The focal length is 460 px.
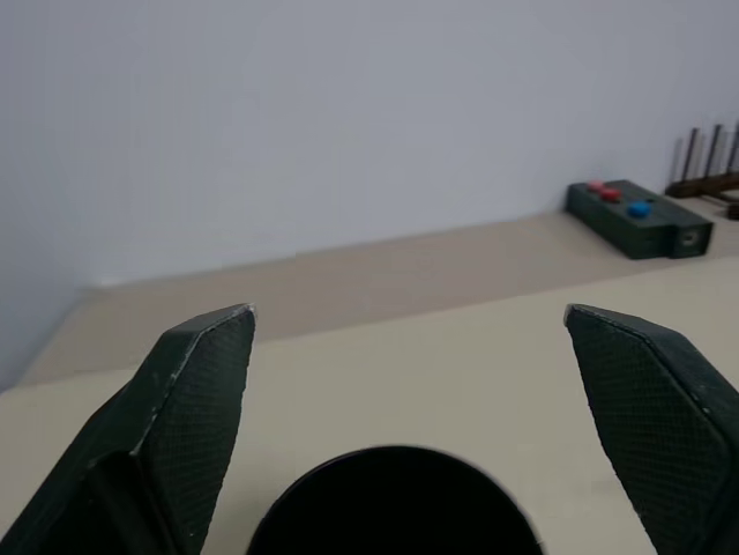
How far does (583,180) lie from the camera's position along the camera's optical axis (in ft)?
2.09

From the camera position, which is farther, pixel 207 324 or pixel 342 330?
pixel 342 330

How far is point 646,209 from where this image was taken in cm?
52.0

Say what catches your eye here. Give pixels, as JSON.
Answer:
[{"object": "cup", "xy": [393, 509]}]

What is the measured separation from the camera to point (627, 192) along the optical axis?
1.922 ft

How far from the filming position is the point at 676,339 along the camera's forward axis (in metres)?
0.07

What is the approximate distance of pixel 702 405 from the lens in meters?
0.06

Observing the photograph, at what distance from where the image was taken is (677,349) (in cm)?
7.1

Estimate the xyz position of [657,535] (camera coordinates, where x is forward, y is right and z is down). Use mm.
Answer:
(70, 44, 39)

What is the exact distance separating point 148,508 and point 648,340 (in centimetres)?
7.9

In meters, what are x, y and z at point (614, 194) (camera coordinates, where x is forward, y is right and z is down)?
(0.569, 0.307, -0.111)

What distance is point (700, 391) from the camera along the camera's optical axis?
0.207ft

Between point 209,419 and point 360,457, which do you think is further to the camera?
point 360,457

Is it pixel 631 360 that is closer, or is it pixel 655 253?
pixel 631 360

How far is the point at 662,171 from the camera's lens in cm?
65.4

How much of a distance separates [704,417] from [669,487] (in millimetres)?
15

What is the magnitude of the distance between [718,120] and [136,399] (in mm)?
810
